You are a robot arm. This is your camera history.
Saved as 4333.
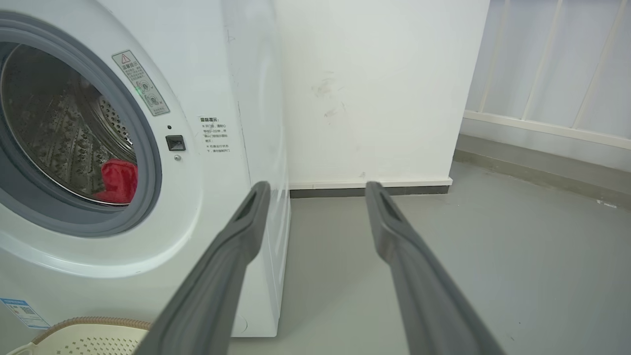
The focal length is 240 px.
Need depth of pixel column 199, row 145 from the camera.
Approximately 32.0 cm.
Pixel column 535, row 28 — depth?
Pixel column 535, row 28 sits about 111.1 cm away.
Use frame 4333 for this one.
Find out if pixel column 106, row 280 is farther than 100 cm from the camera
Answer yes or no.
No.
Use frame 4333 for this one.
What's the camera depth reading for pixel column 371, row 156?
Approximately 99.5 cm.
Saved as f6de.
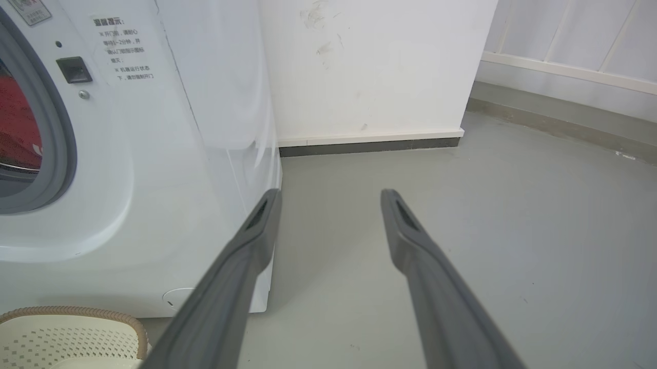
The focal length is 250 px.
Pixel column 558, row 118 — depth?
Pixel column 558, row 118 sits about 107.1 cm away.
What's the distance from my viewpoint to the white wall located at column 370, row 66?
That's 80.4 cm.
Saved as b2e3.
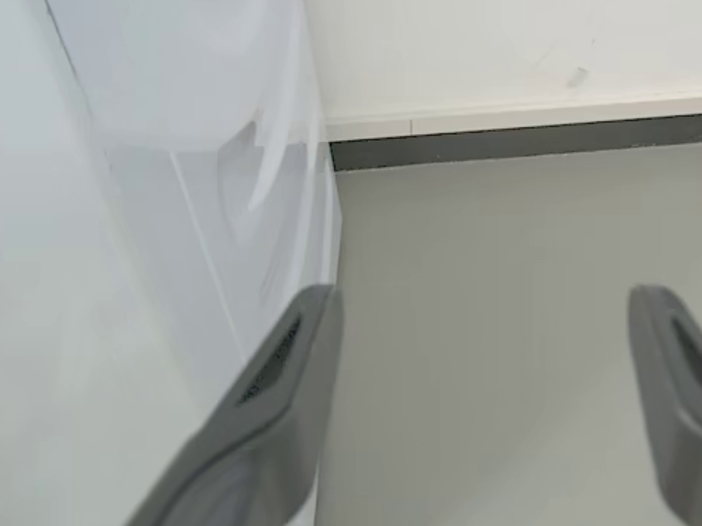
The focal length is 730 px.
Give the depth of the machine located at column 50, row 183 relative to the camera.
The machine located at column 50, row 183 sits about 27.9 cm away.
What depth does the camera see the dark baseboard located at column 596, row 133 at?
Estimated at 91.5 cm.
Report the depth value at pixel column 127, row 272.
30.6 cm, roughly.
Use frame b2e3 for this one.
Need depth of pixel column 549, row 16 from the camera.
Roughly 83.3 cm.
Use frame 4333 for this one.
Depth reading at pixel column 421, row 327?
Its depth is about 6.3 cm.
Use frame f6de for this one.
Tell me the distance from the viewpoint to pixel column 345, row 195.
80.3 cm.
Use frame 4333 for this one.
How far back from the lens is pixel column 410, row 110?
About 91.6 cm from the camera.
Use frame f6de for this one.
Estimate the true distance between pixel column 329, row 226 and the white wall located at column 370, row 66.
Approximately 51.5 cm.
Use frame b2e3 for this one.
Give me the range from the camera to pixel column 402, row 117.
Estimated at 92.8 cm.
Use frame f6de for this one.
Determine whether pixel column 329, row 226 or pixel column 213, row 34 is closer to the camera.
The nearer one is pixel column 213, row 34.
